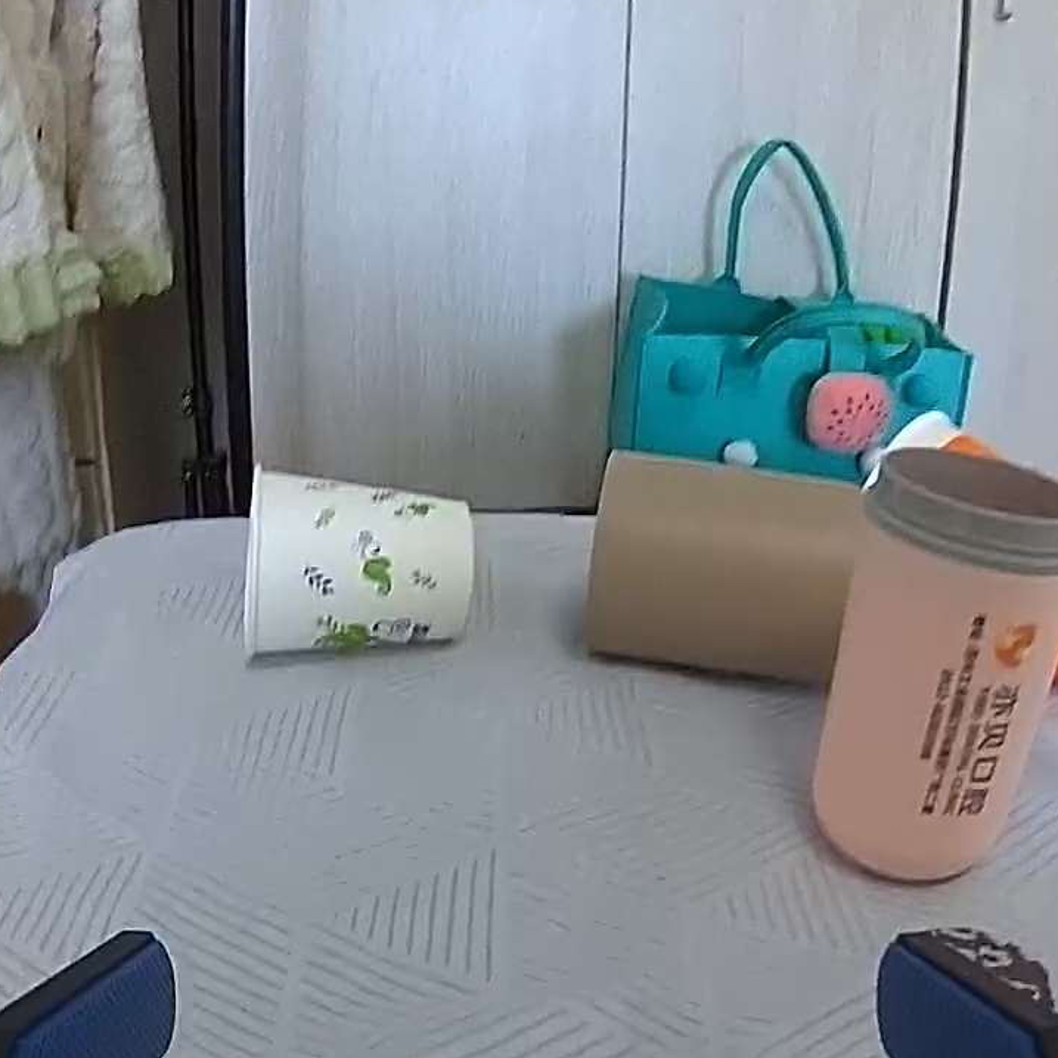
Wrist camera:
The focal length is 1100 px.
Question: If a robot cleared objects in order of distance from the camera, farthest first, would the tan cup at column 971, row 549 be cleared before the white paper cup at column 348, row 562?
Answer: No

Question: Does dragging the white paper cup at column 348, row 562 leftward take it away from the middle of the image?
Answer: Yes

Question: If the arm drove the camera straight at either of the white paper cup at column 348, row 562 or the tan cup at column 971, row 549 at the same speed, which would leave more time to stop before impact?
Answer: The white paper cup

Question: If the arm must stay on the far side of the white paper cup at column 348, row 562 from the tan cup at column 971, row 549, which side of the white paper cup at column 348, row 562 should it be on, right or left?
Answer: Left

